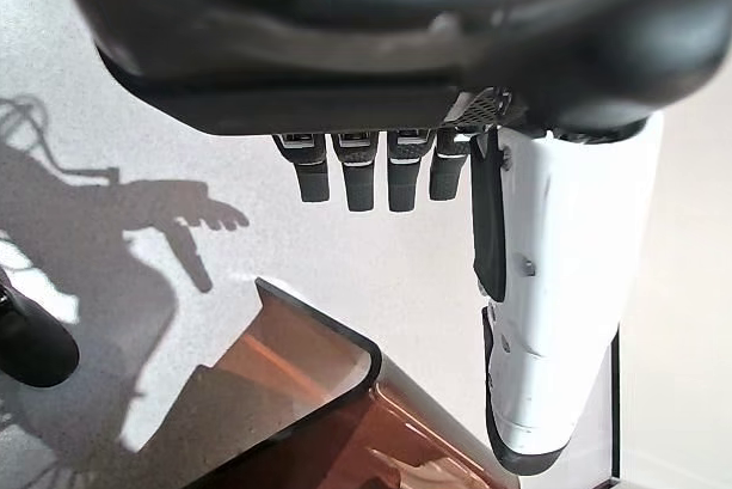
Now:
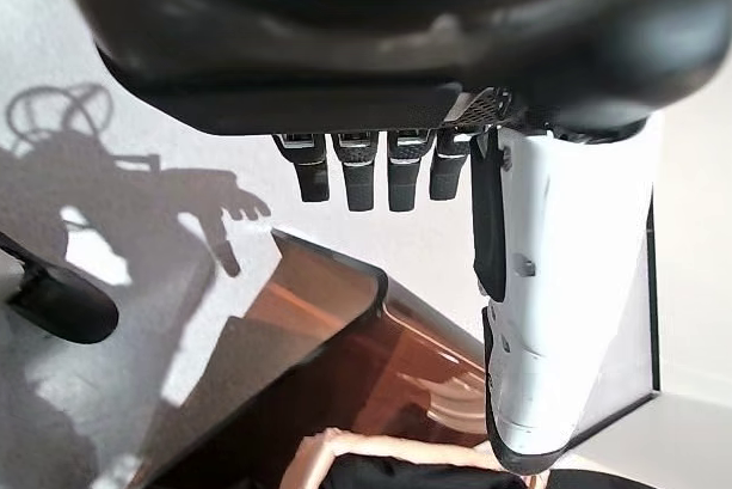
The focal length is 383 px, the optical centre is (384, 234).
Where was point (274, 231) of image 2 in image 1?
[257, 280]
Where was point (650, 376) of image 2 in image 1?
[610, 460]
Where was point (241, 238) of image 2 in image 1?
[223, 284]
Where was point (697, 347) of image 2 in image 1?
[657, 435]
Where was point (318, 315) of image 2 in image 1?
[291, 372]
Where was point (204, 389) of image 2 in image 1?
[158, 445]
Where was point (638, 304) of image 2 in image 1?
[602, 385]
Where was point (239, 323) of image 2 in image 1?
[207, 374]
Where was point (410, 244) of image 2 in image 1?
[390, 305]
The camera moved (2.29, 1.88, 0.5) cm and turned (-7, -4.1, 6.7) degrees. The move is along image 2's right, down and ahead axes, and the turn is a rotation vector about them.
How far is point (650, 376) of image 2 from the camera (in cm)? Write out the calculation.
Same point in image 1: (610, 460)
Lens distortion: small
With the camera's turn undone = (610, 460) rotated by (7, 4.1, -6.7) degrees = (656, 381)
Parallax in x = 656 - 650 = 6 px, too small to triangulate
Estimated depth ≈ 111.8 cm
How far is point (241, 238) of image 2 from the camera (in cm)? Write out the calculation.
Same point in image 1: (223, 284)
Lens distortion: small
With the camera's turn undone = (223, 284) rotated by (7, 4.1, -6.7) degrees = (260, 252)
Parallax in x = 260 - 241 = 19 px
Pixels from centre = 260 - 384 = -124 px
Depth = (focal length · move right - pixels from centre · move ahead) / parallax = (383 · 2.29 - (-124) · 0.5) / 19 = (877.07 - (-62)) / 19 = 939.07 / 19 = 49.4 cm
